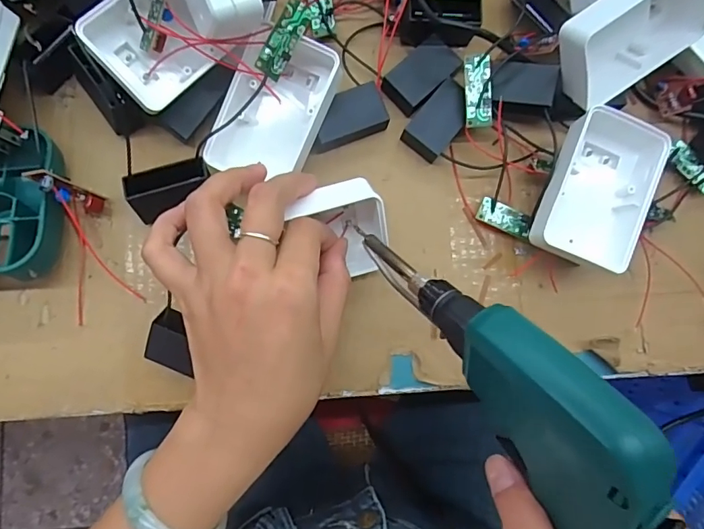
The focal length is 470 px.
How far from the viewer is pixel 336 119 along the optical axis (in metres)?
0.306

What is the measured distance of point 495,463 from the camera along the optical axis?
0.232m

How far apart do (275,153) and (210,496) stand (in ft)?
0.678

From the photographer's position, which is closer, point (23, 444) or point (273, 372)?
point (273, 372)

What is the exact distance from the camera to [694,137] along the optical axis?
33.9 cm

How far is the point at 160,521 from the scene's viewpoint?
0.228 meters

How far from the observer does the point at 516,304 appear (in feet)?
1.036

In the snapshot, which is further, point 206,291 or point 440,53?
point 440,53

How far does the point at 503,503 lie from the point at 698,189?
0.840 ft

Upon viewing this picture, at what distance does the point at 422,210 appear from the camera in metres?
0.320

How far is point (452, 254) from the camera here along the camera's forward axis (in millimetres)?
316

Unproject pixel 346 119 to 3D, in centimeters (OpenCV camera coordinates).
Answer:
(-0.3, -9.3, 30.7)

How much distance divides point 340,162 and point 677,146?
233mm

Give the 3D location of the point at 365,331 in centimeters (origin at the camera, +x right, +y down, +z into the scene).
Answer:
(0.9, 4.4, 30.8)

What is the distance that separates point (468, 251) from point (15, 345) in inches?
11.36

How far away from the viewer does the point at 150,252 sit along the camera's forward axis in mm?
239

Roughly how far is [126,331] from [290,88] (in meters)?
0.184

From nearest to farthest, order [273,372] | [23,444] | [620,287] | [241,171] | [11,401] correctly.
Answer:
[273,372]
[241,171]
[11,401]
[620,287]
[23,444]

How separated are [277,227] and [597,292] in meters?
0.219

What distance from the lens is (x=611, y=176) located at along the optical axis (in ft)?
1.013

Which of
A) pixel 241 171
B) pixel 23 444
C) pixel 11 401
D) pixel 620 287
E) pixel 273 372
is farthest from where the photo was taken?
pixel 23 444

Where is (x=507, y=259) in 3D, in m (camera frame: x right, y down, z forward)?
(0.105, -0.003, 0.319)

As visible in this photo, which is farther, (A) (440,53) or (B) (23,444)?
(B) (23,444)
